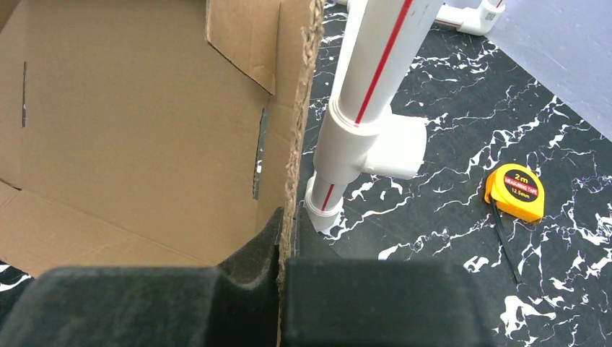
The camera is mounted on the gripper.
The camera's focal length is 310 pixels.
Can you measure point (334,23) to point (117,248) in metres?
Approximately 0.411 m

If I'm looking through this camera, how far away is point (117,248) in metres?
Approximately 0.241 m

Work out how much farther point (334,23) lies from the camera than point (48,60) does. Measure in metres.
Approximately 0.240 m

